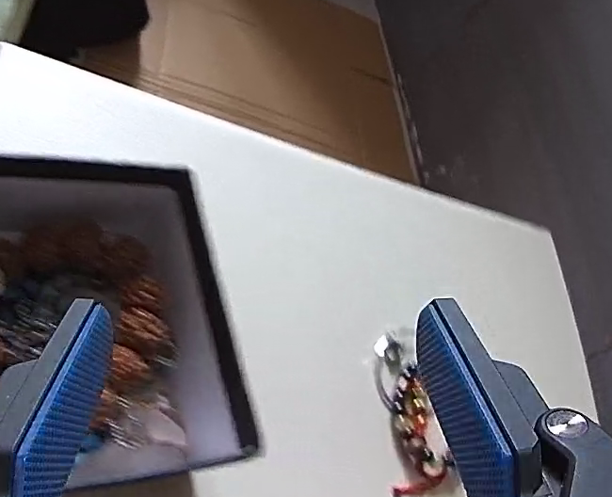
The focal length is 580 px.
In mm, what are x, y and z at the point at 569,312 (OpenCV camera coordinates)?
(203, 55, 415)

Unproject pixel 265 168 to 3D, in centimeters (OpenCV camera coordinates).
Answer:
(-2.3, -4.5, 32.0)

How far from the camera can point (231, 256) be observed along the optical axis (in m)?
0.28

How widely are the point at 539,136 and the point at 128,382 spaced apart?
0.86 m

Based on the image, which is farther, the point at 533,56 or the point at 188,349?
the point at 533,56

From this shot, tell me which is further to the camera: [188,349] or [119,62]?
[119,62]

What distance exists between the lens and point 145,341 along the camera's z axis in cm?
19.6

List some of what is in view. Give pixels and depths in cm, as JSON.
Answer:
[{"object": "black box", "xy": [205, 254], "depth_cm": 20.8}, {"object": "cardboard floor strip", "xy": [256, 39], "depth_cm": 107.3}]

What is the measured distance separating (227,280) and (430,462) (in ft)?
0.46

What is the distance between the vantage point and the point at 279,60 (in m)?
1.08

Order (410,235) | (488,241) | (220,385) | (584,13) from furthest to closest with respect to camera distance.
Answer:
(584,13) > (488,241) > (410,235) > (220,385)

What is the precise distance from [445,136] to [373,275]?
2.728 feet

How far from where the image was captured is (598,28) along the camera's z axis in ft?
2.63

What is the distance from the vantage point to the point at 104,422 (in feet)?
0.61

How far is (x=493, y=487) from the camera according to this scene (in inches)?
3.20

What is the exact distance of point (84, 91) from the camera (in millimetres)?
272

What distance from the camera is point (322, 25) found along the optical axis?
4.002 feet
